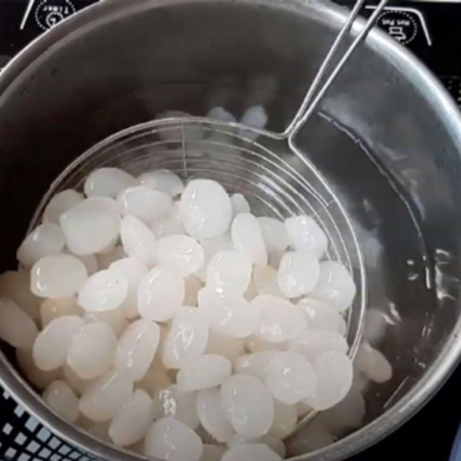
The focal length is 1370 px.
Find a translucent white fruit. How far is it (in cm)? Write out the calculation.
Location: (247, 405)
Opposite edges: (232, 375), (261, 435)
Apparent span = sqrt((261 - 232)**2 + (435 - 375)**2) = 67 px
Physical span ~ 3.1 cm
Distance from the camera = focal length * physical span / apparent span = 1370 * 3.1 / 67 = 63.4 cm
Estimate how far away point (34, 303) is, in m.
0.673
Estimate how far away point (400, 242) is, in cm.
70.4
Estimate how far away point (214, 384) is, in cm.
64.6
